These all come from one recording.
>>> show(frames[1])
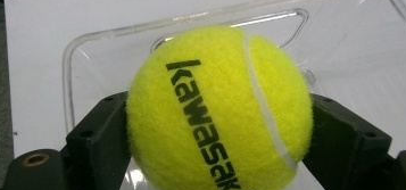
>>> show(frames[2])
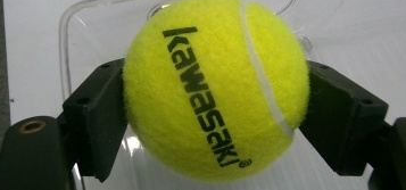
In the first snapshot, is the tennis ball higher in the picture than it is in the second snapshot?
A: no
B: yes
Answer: A
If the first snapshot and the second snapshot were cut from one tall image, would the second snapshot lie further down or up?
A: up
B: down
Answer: B
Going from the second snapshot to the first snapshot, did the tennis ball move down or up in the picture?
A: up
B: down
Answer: B
